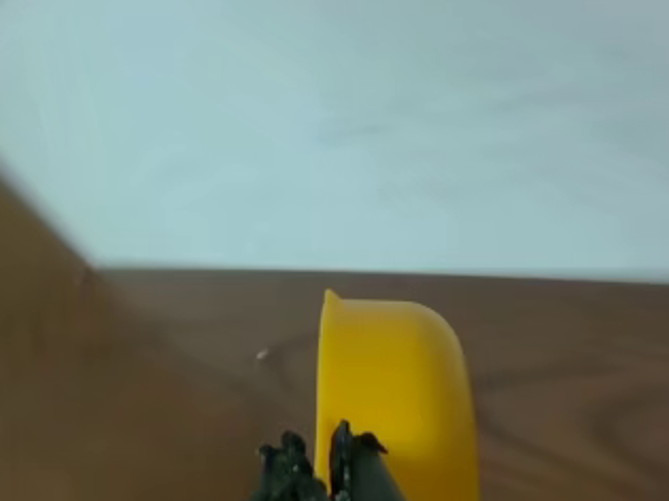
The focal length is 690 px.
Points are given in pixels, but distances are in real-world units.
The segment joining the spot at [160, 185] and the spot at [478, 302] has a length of 36.1 cm.
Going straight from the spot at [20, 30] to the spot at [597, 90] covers 51.4 cm.
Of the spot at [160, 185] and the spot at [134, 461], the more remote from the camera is the spot at [160, 185].
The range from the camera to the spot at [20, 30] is 62.4 cm.
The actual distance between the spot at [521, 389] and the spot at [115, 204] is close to 53.7 cm.
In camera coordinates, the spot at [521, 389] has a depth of 42.6 cm.
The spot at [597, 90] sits 36.3 cm from the camera.
